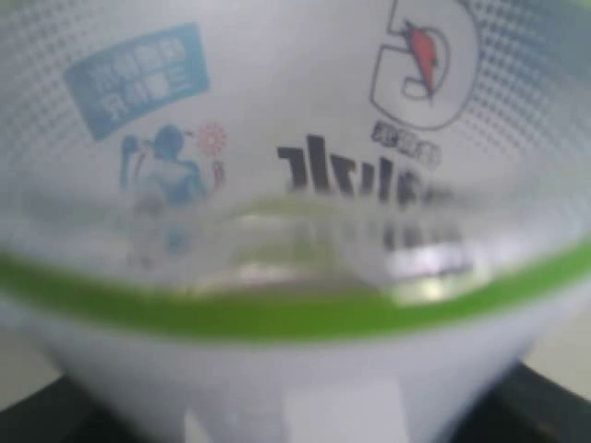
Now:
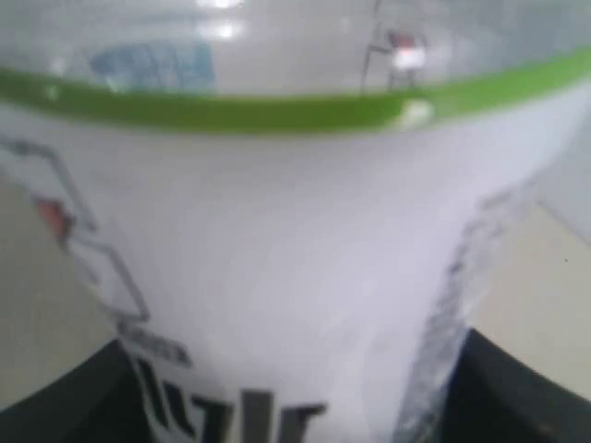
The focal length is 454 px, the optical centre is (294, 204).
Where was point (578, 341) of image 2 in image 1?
[566, 336]
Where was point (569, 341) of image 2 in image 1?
[557, 336]
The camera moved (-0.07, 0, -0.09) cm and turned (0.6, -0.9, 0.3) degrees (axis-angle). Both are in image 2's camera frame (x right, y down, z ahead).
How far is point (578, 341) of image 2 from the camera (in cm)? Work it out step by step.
In image 1: (566, 336)
Lens distortion: small
Without the rotation = (566, 336) rotated by (-0.6, 0.9, -0.3) degrees = (577, 341)
Disparity in x = 577 - 578 = -1 px, too small to triangulate
Depth by eye ≈ 23.8 cm
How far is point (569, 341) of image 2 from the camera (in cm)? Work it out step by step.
In image 1: (557, 336)
Lens distortion: small
Without the rotation = (557, 336) rotated by (-0.6, 0.9, -0.3) degrees = (568, 341)
Disparity in x = 568 - 569 = -1 px, too small to triangulate
Depth by eye ≈ 23.6 cm
